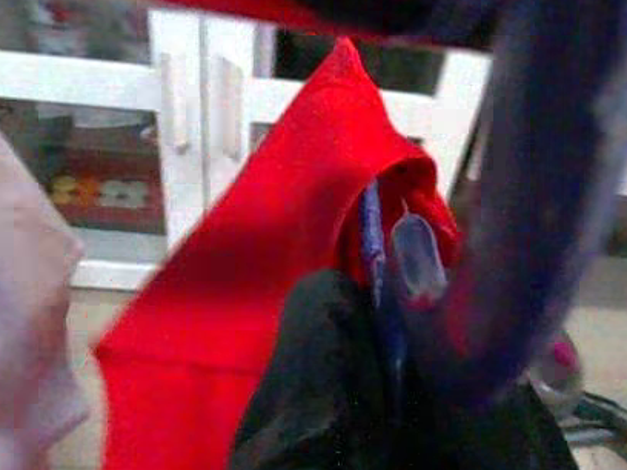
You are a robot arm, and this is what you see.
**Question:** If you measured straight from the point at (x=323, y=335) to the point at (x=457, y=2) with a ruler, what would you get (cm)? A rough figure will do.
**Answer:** Approximately 4 centimetres.

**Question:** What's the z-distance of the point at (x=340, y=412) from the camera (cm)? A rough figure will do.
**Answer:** Approximately 6 centimetres.

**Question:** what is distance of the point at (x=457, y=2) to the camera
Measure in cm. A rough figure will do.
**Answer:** Approximately 7 centimetres.

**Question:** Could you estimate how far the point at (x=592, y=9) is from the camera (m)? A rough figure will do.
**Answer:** Approximately 0.05 metres.

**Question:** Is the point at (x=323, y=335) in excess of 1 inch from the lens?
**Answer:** Yes.

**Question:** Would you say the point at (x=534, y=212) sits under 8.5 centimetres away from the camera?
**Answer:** Yes.

